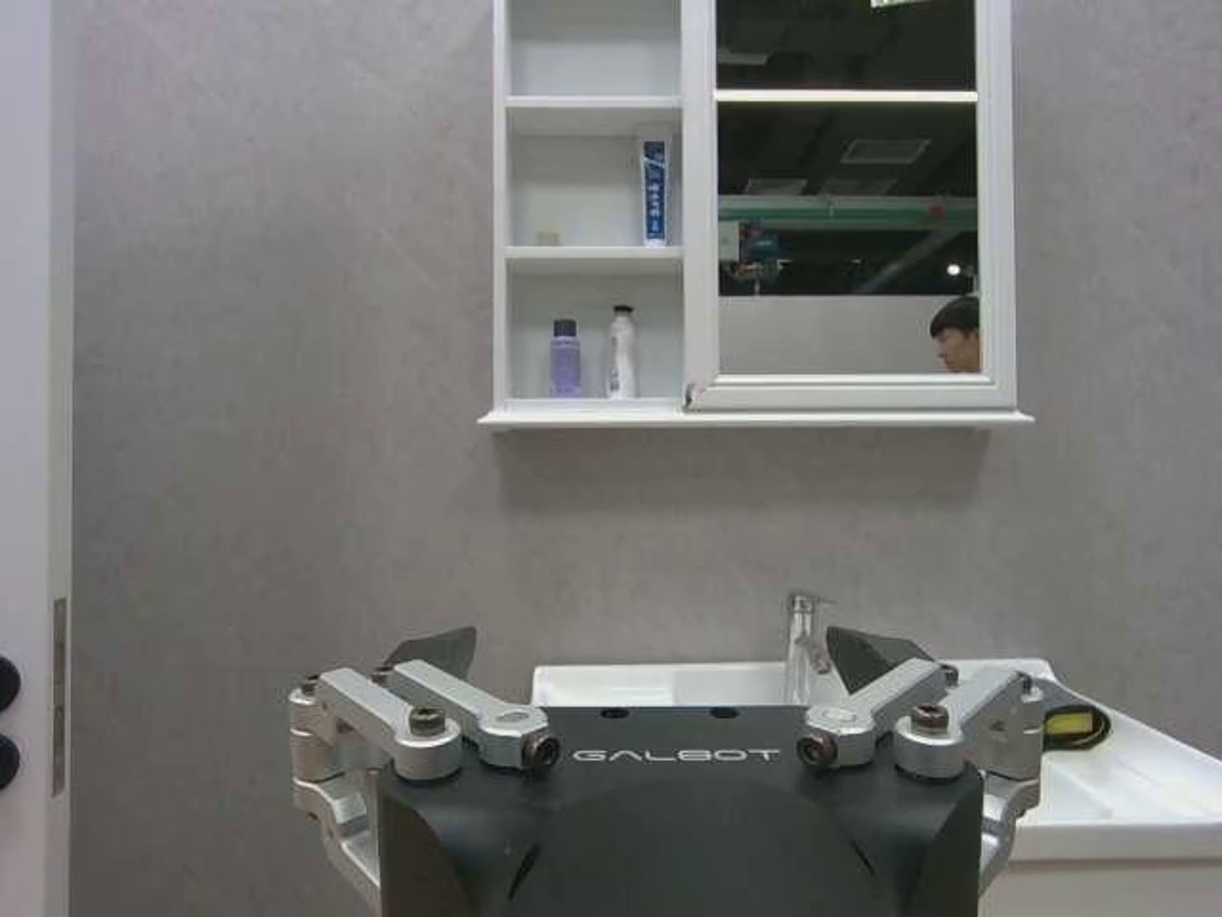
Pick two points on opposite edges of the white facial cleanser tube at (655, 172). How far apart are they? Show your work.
Real size ~ 18.6 cm
Edges: (655, 128), (655, 247)
Size in pixels = 247 - 128 = 119 px
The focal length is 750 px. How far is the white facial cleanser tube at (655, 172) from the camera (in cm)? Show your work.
Distance = focal length * real size / size in pixels = 750 * 18.6 / 119 = 117.2 cm
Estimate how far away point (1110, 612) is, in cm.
120.3
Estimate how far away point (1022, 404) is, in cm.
120.5
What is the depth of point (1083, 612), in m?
1.203
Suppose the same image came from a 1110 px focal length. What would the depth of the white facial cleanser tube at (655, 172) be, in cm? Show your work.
Distance = focal length * real size / size in pixels = 1110 * 18.6 / 119 = 173.5 cm
